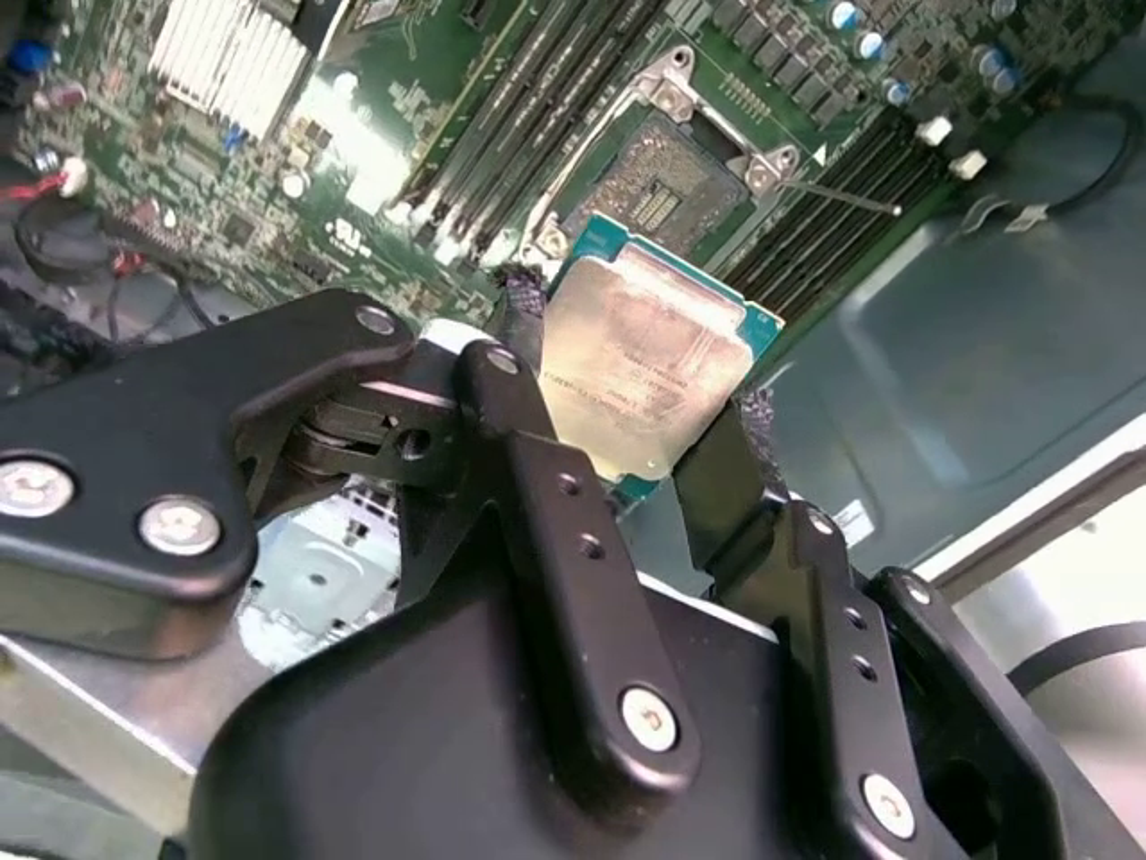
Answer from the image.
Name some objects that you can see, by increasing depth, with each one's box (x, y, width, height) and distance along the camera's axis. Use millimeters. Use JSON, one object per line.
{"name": "black RAM slot", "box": [444, 4, 181, 232], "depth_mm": 249}
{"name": "silver heat sink", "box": [149, 0, 159, 140], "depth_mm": 253}
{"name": "black RAM slot", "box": [405, 0, 181, 202], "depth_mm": 258}
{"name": "black RAM slot", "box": [471, 0, 197, 251], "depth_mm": 260}
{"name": "green motherboard", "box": [21, 0, 1123, 322], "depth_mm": 278}
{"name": "black cable", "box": [13, 194, 100, 93], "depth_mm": 294}
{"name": "black cable", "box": [1008, 620, 138, 77], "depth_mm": 318}

